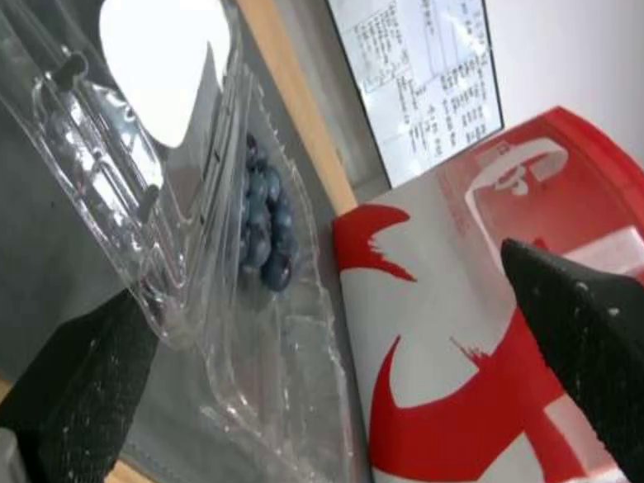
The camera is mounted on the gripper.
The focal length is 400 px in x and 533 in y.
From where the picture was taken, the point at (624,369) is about 80 mm away.
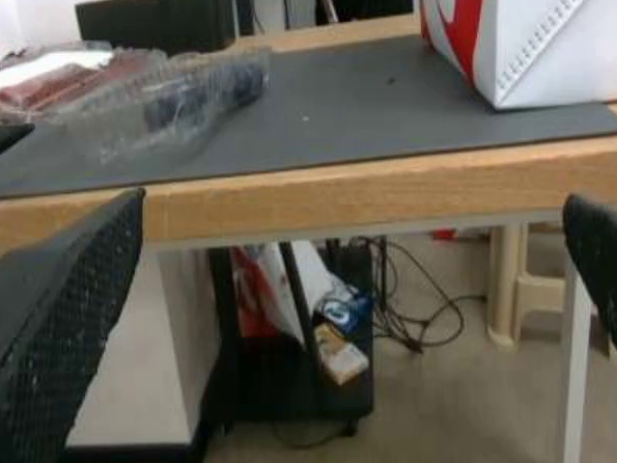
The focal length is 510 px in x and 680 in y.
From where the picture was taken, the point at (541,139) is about 270 mm away.
